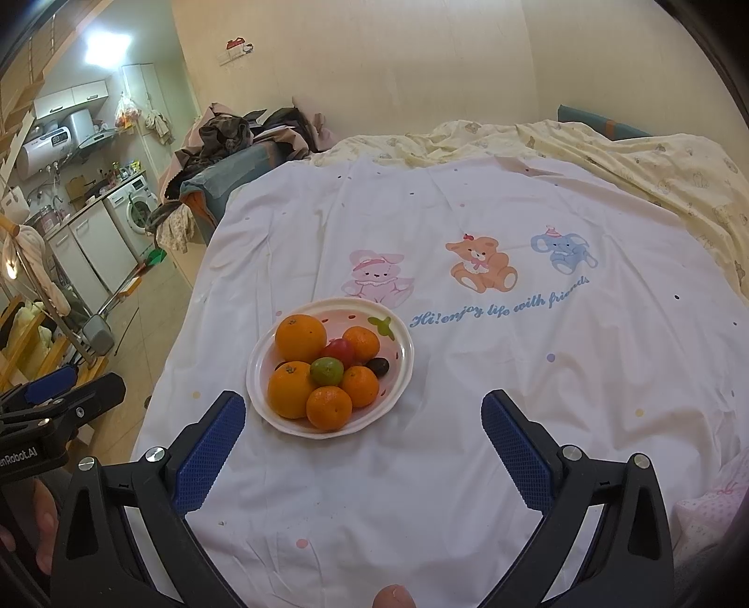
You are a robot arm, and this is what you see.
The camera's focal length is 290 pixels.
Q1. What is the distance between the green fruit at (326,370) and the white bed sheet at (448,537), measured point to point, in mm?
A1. 186mm

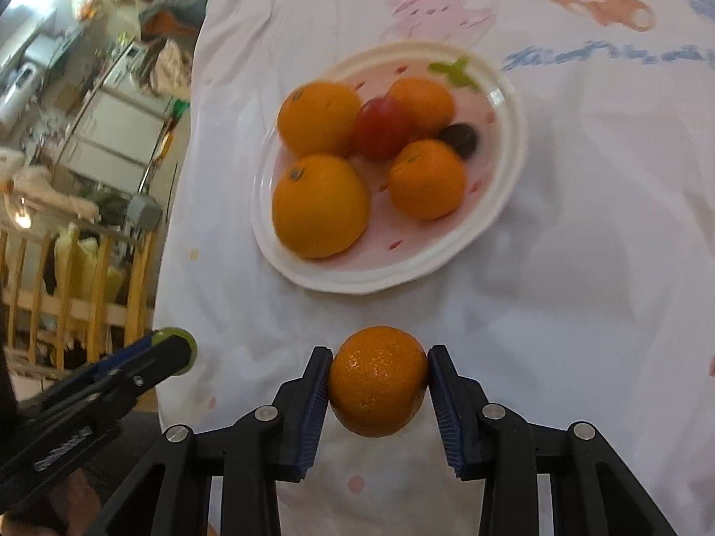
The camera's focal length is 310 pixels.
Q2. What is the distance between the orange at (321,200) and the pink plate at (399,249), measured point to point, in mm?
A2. 52mm

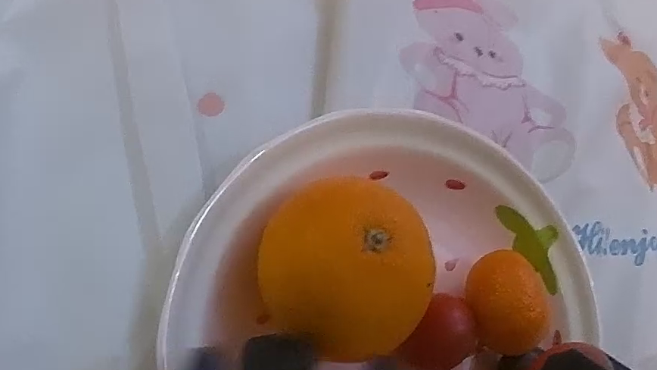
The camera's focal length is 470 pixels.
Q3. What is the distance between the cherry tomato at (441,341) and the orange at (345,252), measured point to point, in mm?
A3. 64mm

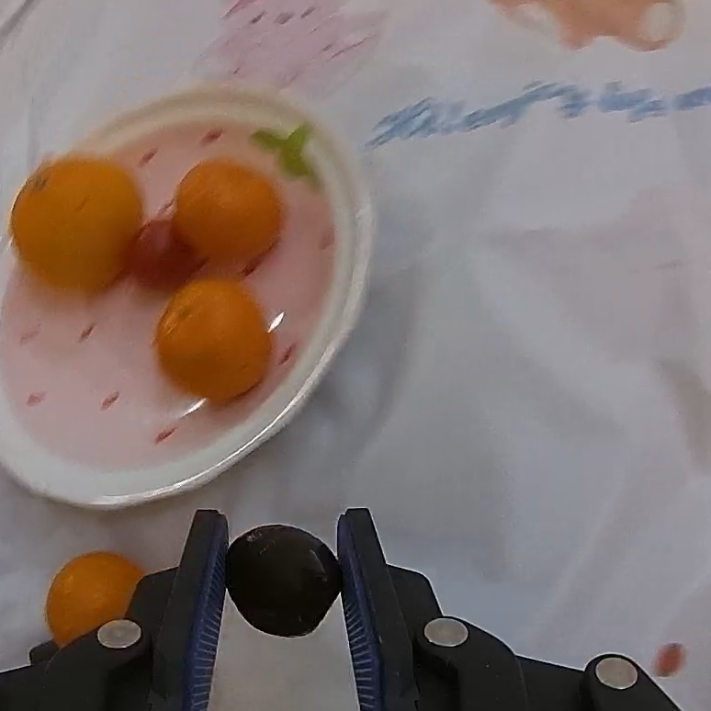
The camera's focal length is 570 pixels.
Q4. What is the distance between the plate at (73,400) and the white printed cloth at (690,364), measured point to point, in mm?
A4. 245mm

